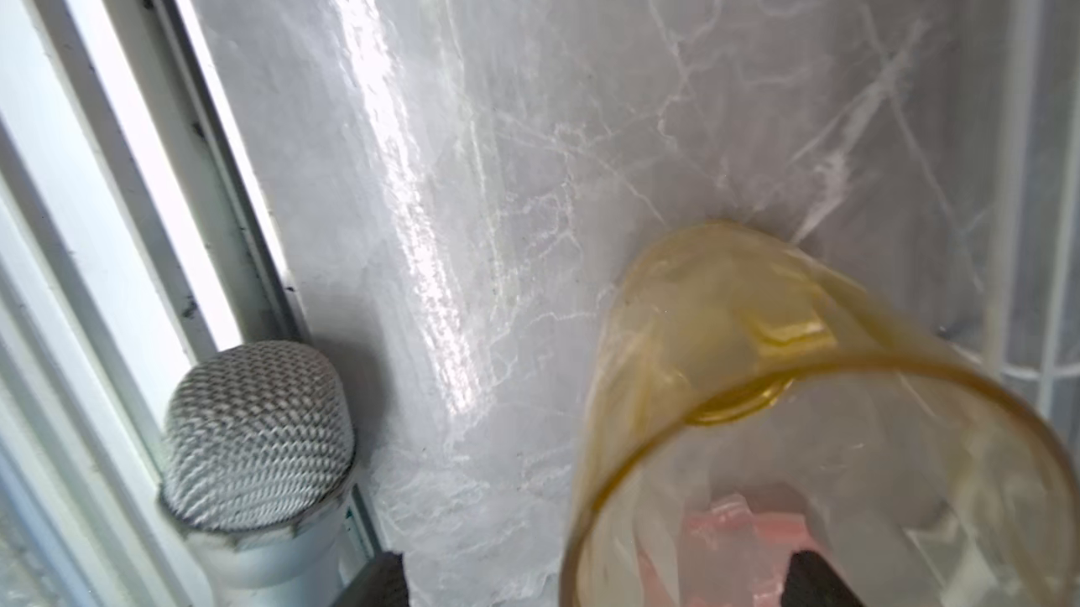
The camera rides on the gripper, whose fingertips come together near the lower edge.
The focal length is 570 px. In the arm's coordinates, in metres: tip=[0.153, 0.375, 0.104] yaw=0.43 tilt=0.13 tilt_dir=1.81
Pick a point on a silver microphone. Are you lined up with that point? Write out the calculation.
Silver microphone: at (258, 416)
Spot straight below the gripper: (592, 334)
Error right in the picture ≈ -0.083 m
Error up in the picture ≈ -0.001 m
Picture right, in the arm's axes = (cos(yaw), sin(yaw)) = (cos(0.43), sin(0.43)) = (0.909, 0.417)
Picture up, in the arm's axes = (-sin(yaw), cos(yaw)) = (-0.417, 0.909)
Move = error right · picture right + error up · picture up = -0.083 · (0.909, 0.417) + (-0.001) · (-0.417, 0.909) = (-0.075, -0.036) m
Goal = tip + move = (0.153, 0.375) + (-0.075, -0.036) = (0.078, 0.339) m
Distance to move = √((-0.075)² + (-0.036)²) = 0.083 m
Lined up (within 0.02 m)? 0.083 ≥ 0.02, so no
